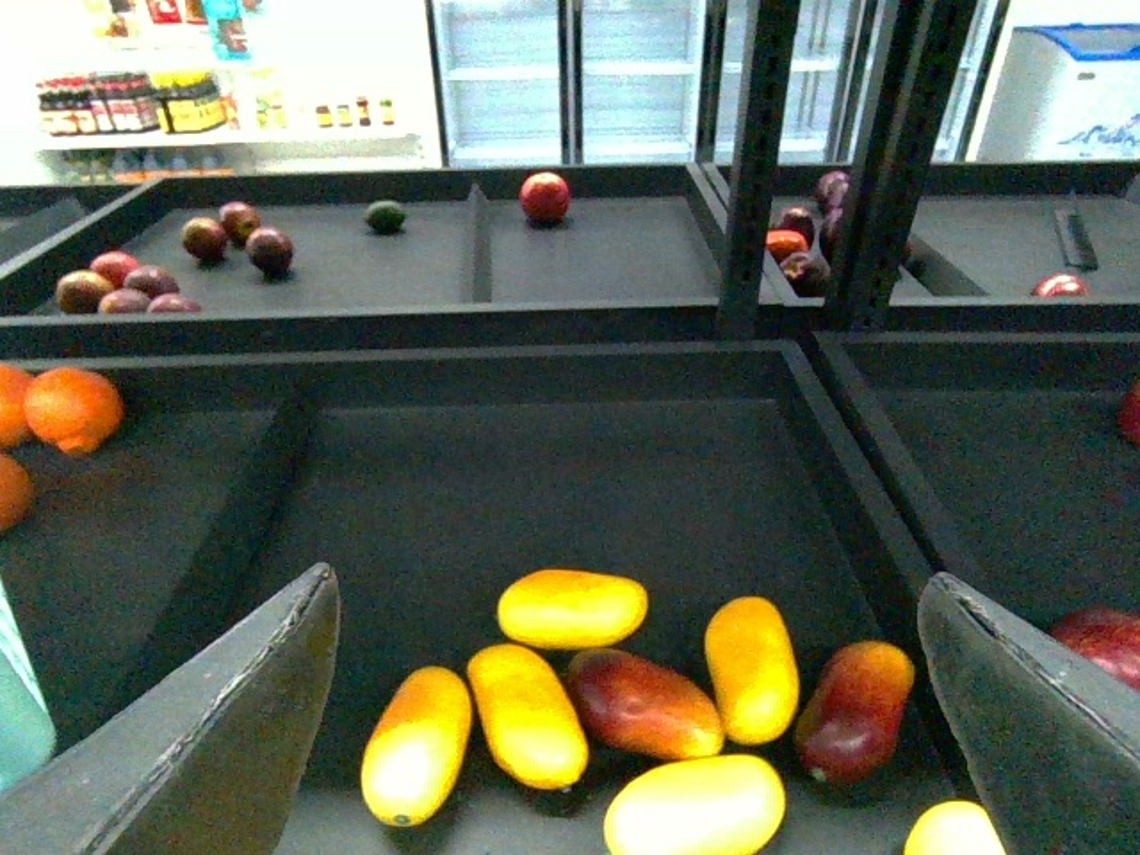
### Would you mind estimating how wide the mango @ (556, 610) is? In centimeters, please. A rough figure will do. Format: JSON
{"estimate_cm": 7}

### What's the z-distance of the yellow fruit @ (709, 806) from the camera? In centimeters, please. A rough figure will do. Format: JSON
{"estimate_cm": 44}

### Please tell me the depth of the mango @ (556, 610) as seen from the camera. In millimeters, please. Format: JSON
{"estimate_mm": 578}

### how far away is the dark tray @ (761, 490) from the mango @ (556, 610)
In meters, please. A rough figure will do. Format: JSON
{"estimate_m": 0.30}

